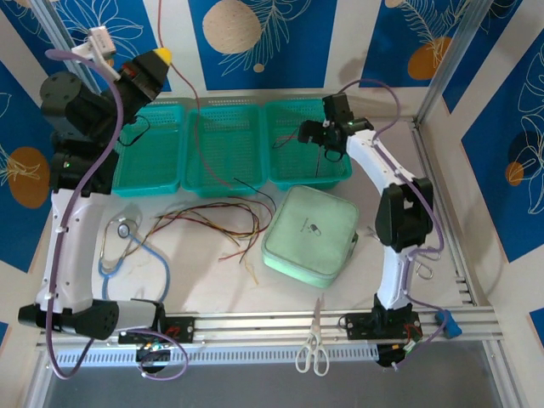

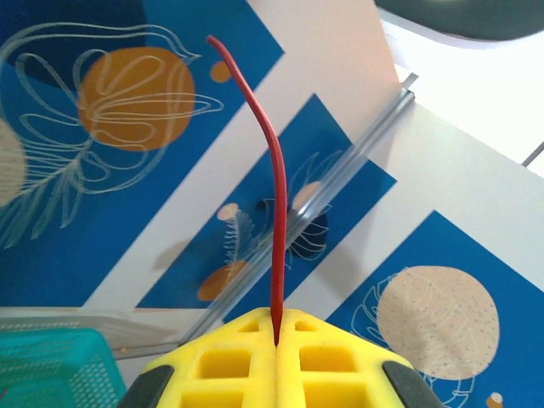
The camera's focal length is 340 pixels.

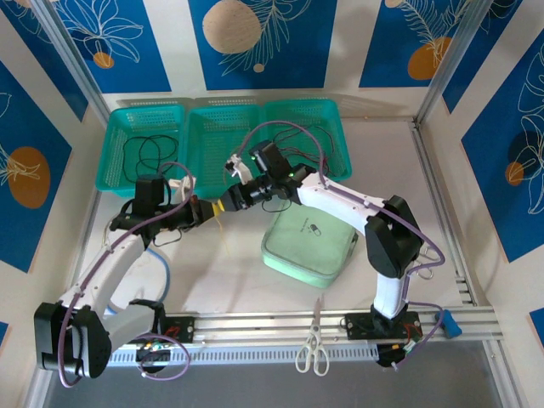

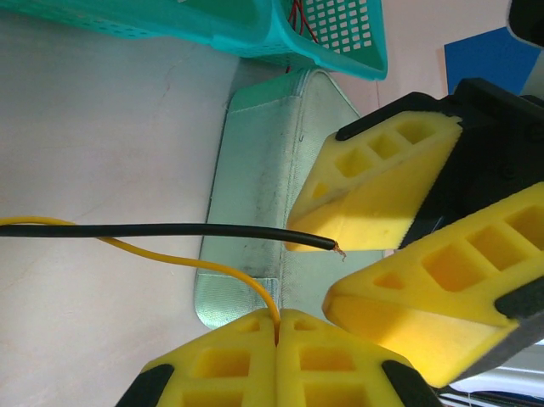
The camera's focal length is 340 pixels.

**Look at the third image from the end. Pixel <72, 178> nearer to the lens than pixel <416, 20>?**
yep

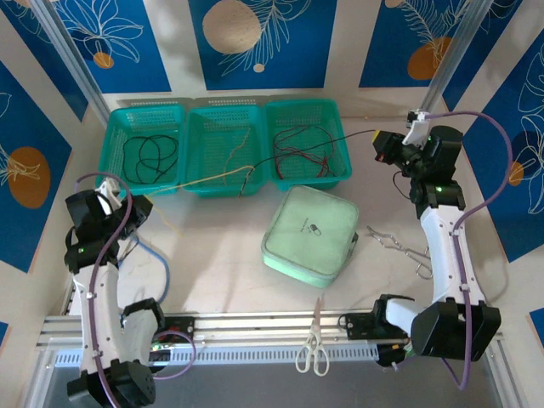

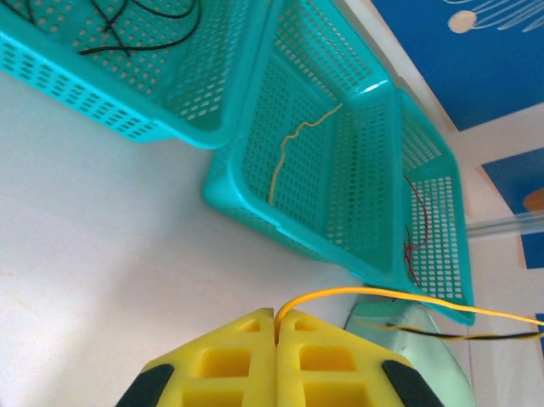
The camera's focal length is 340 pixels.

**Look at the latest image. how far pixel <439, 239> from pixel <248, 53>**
52.1 cm

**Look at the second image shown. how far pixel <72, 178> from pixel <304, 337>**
50.2 cm

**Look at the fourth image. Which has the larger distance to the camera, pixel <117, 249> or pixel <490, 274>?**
pixel <117, 249>

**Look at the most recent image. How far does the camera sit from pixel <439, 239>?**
63.6 cm

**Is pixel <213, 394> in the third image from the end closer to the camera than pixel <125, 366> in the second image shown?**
yep

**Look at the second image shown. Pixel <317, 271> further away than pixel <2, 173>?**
yep

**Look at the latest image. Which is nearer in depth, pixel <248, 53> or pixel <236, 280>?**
pixel <248, 53>

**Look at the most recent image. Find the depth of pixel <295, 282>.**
42.6 cm

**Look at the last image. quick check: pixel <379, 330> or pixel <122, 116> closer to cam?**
pixel <122, 116>

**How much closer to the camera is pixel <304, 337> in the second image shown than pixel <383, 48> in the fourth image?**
35.3 cm

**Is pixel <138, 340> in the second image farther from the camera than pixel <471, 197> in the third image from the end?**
yep

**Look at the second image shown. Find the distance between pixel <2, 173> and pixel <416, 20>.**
273.8 cm

